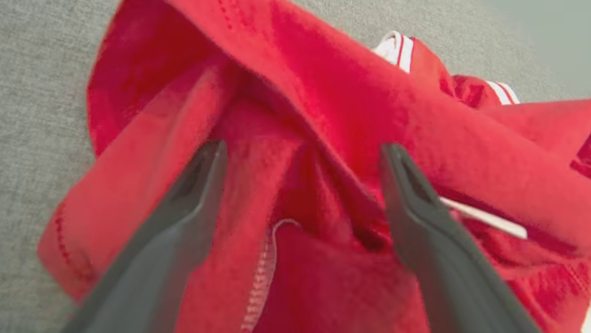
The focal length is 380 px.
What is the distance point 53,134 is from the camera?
0.392ft

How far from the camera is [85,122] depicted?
0.410 ft

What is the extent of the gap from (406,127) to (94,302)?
0.09 meters

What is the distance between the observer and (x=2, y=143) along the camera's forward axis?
0.11 meters

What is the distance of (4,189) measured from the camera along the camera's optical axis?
0.11 m

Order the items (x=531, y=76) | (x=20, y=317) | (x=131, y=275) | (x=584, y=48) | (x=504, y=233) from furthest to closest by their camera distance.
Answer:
1. (x=584, y=48)
2. (x=531, y=76)
3. (x=504, y=233)
4. (x=20, y=317)
5. (x=131, y=275)

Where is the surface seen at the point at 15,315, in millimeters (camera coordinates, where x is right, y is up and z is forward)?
(-75, -40, 103)

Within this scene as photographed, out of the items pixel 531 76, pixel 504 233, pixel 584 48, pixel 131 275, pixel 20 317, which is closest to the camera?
pixel 131 275

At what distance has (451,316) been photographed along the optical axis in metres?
0.07

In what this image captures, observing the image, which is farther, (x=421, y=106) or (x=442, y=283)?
(x=421, y=106)

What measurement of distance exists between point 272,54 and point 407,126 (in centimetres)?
4.4

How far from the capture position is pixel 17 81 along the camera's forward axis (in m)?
0.12

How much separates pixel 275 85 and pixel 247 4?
0.074 feet

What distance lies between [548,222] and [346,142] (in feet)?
0.24

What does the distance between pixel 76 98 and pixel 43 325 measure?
0.230 ft

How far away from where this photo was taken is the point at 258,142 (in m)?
0.11

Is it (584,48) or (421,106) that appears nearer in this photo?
(421,106)

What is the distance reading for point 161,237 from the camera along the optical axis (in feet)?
0.24

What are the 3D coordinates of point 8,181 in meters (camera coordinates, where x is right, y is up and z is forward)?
(-0.084, -0.005, 0.110)

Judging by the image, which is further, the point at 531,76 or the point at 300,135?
the point at 531,76

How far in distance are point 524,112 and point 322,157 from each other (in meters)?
0.10

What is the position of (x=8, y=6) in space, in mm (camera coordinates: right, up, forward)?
(-100, 56, 125)

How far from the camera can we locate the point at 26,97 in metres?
0.12
